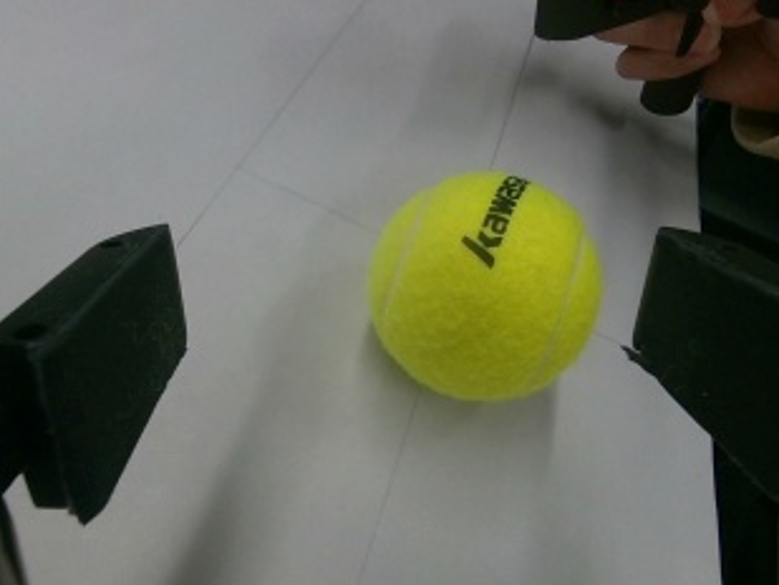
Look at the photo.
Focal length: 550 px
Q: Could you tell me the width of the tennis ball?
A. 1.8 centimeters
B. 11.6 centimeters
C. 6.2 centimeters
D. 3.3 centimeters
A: C
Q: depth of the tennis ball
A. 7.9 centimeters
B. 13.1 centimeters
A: B
